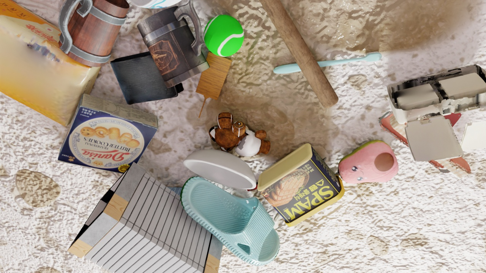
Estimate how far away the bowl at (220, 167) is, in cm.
68.6
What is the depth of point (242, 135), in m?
0.635
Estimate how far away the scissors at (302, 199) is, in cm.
74.5
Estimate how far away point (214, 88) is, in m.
0.630
